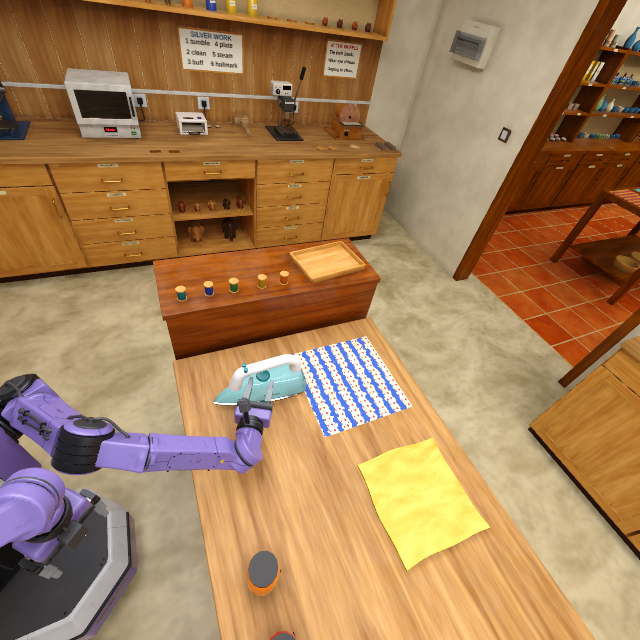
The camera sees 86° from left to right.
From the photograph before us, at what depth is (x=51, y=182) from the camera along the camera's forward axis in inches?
80.43

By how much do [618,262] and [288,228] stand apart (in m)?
3.17

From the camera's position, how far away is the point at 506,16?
2346mm

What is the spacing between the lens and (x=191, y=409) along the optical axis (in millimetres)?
1010

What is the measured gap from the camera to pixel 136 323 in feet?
7.61

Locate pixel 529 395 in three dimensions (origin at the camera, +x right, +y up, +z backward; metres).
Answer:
(1.453, -0.524, -2.374)

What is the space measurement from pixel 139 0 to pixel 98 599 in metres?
3.00

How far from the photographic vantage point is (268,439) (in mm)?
980

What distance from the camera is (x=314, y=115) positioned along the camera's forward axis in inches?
118.03

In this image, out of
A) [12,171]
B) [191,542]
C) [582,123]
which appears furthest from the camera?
[582,123]

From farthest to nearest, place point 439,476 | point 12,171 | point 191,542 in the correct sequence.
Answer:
1. point 12,171
2. point 191,542
3. point 439,476

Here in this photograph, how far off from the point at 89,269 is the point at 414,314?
2.54m

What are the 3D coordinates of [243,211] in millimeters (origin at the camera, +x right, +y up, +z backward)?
(-615, 873, -2753)

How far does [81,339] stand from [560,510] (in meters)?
2.97

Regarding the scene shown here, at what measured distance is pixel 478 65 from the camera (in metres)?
2.52

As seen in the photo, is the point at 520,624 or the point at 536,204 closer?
the point at 520,624

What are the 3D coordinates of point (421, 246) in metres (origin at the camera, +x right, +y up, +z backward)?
(1.055, 0.764, -3.559)

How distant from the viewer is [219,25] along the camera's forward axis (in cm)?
233.3

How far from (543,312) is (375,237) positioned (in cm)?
170.0

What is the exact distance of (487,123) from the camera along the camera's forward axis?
262.5cm

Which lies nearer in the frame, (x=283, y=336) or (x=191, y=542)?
(x=283, y=336)

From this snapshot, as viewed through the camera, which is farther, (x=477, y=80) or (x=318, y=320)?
(x=477, y=80)

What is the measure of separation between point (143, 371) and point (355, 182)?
217.5 centimetres
